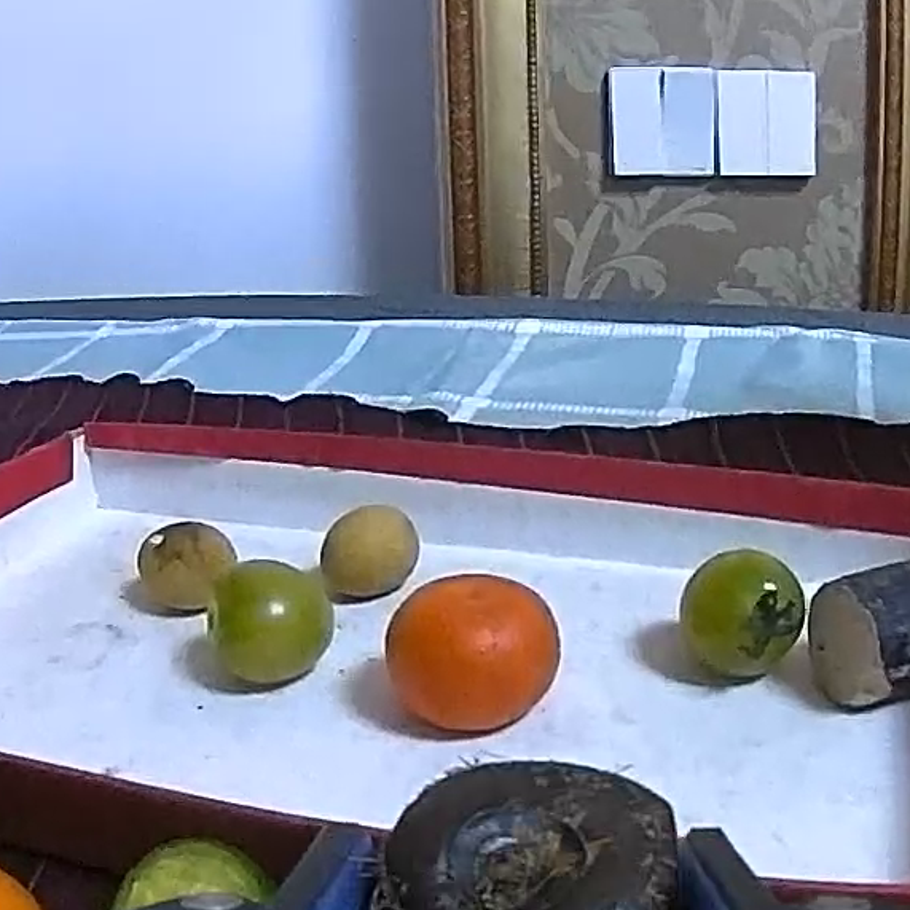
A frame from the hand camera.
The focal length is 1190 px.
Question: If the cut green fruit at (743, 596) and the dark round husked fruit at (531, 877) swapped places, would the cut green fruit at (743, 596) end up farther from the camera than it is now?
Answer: No

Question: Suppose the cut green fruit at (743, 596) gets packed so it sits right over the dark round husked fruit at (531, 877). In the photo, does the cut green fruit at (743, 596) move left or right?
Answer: Left

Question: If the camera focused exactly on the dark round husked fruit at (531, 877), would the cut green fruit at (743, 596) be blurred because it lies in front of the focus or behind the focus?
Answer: Behind the focus

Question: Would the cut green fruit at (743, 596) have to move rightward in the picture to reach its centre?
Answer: No

